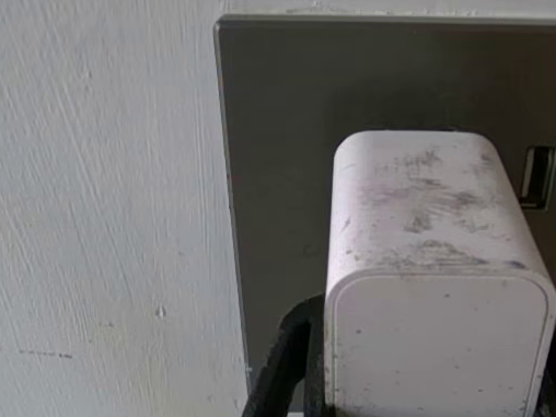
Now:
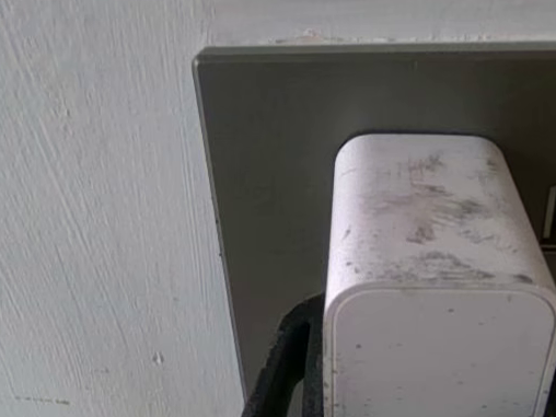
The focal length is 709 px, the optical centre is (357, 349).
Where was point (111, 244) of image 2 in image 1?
[122, 200]
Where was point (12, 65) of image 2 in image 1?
[39, 26]
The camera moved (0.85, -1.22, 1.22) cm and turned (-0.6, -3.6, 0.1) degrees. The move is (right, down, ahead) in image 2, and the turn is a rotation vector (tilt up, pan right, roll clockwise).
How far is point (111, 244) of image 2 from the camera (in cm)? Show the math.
Match in image 1: (122, 200)
Lens distortion: small
With the camera's turn undone = (122, 200) rotated by (0.6, 3.6, -0.1) degrees = (170, 195)
Disparity in x = 170 − 111 = 59 px
Pixels from centre = 170 − 357 = -187 px
Depth = (focal length × move right − pixels from centre × move ahead) ÷ disparity = (709 × 0.85 − (-187) × 1.22) ÷ 59 = (602.65 − (-228.14)) ÷ 59 = 830.79 ÷ 59 = 14.1 cm
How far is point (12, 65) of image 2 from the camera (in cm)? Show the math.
Match in image 1: (39, 26)
Lens distortion: small
With the camera's turn undone = (39, 26) rotated by (0.6, 3.6, -0.1) degrees = (89, 26)
Disparity in x = 89 − 12 = 77 px
Pixels from centre = 89 − 357 = -268 px
Depth = (focal length × move right − pixels from centre × move ahead) ÷ disparity = (709 × 0.85 − (-268) × 1.22) ÷ 77 = (602.65 − (-326.96)) ÷ 77 = 929.61 ÷ 77 = 12.1 cm
